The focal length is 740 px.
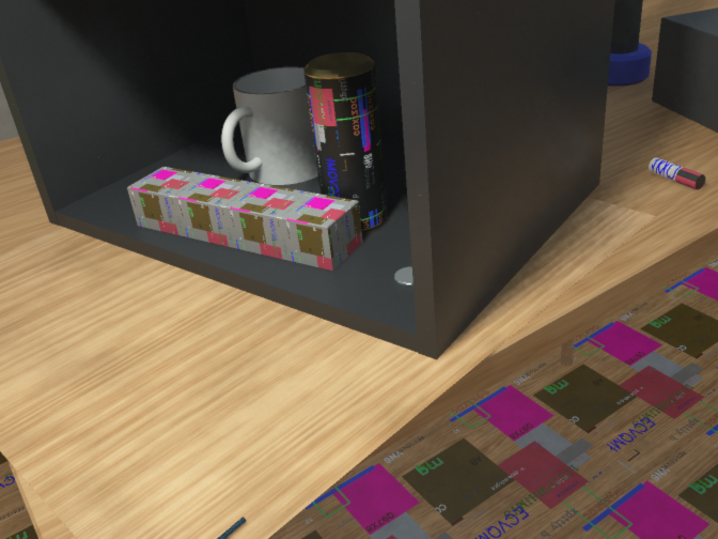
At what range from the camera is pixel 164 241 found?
0.62m

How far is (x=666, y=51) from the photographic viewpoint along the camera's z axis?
787 millimetres

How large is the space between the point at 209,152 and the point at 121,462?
425 mm

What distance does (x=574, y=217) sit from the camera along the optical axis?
620mm

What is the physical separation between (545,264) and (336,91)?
0.20 m

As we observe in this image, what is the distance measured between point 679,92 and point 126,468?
2.178 feet

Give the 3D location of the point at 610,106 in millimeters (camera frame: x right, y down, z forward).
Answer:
(282, -183, 829)

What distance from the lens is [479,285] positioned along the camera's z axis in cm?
50.4

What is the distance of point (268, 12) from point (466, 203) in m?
0.45

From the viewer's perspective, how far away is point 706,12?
78.4cm

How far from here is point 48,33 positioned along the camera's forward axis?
644 millimetres

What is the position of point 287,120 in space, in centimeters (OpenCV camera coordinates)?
(-6.3, -13.3, 66.4)

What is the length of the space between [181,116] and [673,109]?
0.53 metres

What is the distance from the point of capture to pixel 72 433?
452 mm

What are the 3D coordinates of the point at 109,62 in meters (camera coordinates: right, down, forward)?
(-0.234, -0.194, 0.700)

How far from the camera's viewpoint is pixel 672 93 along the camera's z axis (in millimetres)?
792

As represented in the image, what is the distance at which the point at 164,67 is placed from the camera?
29.58 inches
